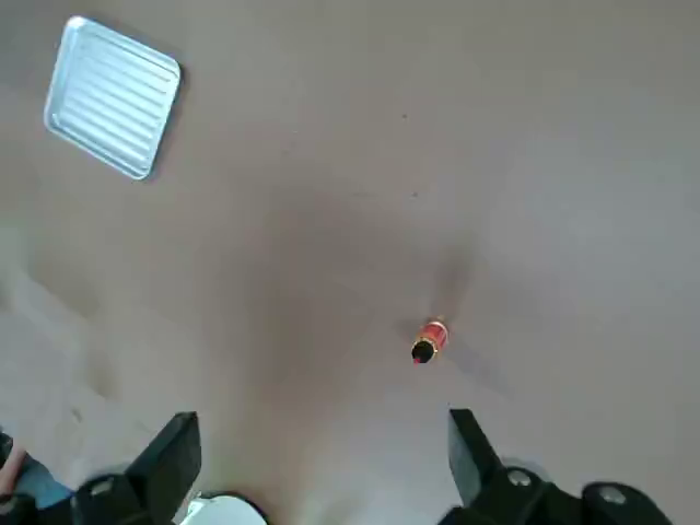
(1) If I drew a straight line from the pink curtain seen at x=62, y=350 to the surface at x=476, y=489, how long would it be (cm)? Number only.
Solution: Not in frame
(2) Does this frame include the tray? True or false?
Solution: True
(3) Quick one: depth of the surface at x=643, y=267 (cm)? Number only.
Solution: 46.9
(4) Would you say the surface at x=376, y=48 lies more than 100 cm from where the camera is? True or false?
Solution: False
